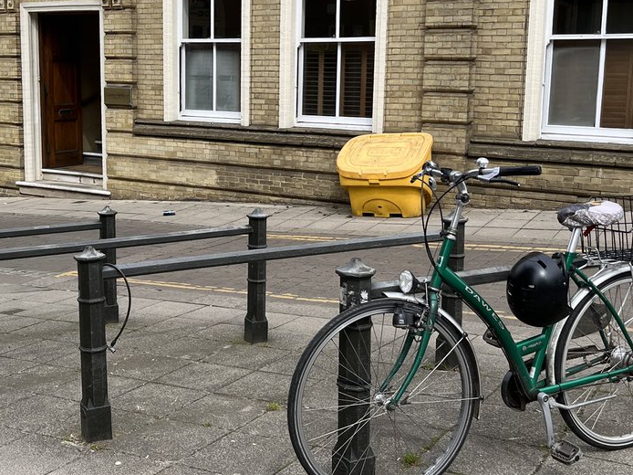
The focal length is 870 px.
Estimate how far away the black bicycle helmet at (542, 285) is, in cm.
385.0
